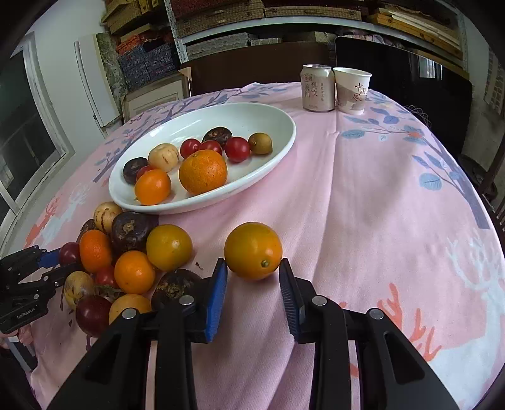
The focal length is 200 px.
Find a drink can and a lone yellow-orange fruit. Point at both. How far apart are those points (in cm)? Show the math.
Drink can: pixel (317, 88), depth ≈ 27.7 cm
Lone yellow-orange fruit: pixel (253, 251), depth ≈ 10.6 cm
Gap across the image ≈ 26.8 cm
Depth gap = 27.7 − 10.6 = 17.1 cm
Distance = √(gap across the image² + depth gap²) = √(26.8² + 17.1²) = 31.8 cm
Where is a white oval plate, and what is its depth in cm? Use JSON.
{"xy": [278, 158], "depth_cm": 16.7}
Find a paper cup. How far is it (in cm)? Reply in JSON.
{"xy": [352, 91], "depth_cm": 25.5}
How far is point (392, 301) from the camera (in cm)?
9.9
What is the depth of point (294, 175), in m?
0.199
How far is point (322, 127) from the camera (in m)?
0.265
